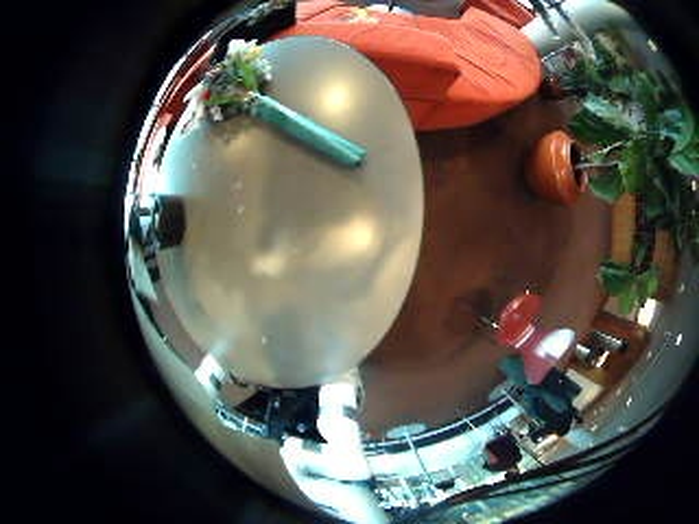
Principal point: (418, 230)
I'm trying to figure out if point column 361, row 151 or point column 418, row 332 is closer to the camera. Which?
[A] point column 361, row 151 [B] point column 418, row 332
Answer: A
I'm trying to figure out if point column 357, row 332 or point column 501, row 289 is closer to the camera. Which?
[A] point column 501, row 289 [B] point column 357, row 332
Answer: B
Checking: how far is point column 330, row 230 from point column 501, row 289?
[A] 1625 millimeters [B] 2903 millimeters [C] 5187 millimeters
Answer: A
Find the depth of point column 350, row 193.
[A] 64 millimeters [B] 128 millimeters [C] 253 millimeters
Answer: C
